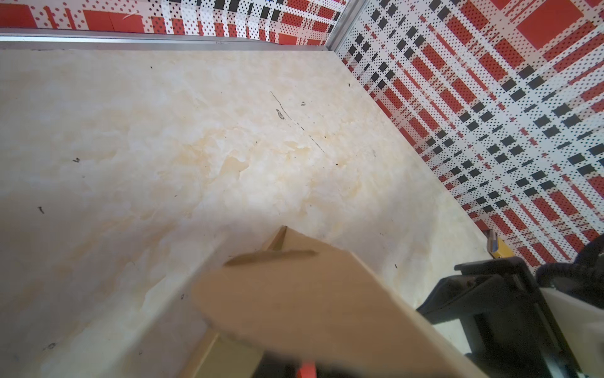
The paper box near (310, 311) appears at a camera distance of 95 millimeters.
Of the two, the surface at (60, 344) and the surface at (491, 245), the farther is the surface at (491, 245).
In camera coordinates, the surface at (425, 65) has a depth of 584 millimeters.
